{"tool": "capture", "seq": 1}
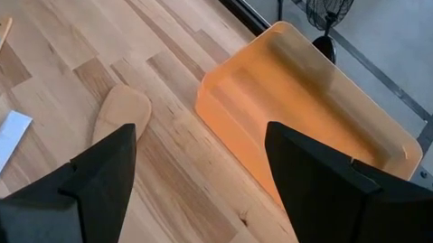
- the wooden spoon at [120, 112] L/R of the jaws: Left.
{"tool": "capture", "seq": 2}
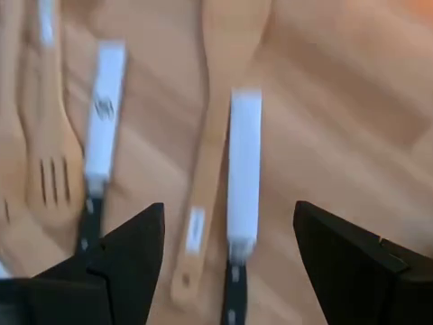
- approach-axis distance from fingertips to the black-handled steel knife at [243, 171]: 139 mm.
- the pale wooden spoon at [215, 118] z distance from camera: 264 mm.
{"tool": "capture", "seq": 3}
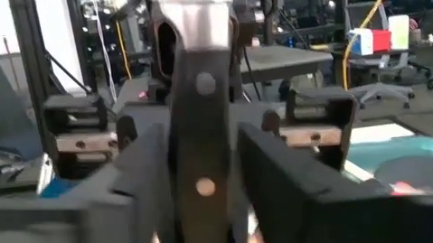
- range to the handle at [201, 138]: 97 mm.
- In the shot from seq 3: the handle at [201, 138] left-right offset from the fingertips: 3 mm to the left.
